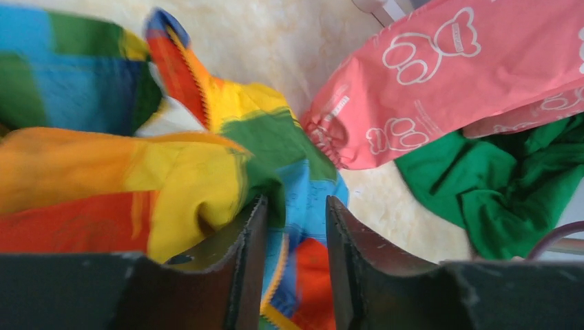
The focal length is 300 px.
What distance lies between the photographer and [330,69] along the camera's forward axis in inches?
14.50

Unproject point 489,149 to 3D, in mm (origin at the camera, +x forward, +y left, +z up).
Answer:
(495, -323, 26)

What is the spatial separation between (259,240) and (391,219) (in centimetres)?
31.3

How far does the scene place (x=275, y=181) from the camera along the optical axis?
139 millimetres

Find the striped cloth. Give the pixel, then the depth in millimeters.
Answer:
(193, 172), 117 millimeters

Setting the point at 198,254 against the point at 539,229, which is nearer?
the point at 198,254

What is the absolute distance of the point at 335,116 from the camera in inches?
10.65

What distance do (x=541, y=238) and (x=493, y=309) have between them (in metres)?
0.56

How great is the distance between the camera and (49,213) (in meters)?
0.10

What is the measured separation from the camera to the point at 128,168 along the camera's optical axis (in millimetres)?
114

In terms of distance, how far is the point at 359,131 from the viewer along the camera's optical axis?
10.79 inches

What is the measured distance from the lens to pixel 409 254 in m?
0.08

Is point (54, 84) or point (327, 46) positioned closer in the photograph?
point (54, 84)

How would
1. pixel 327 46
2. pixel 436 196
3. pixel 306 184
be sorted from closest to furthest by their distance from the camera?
pixel 306 184, pixel 327 46, pixel 436 196

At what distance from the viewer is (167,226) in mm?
109

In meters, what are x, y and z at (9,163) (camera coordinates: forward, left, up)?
(0.107, 0.105, 0.001)

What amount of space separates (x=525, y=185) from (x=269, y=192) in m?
0.55

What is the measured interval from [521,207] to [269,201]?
524mm
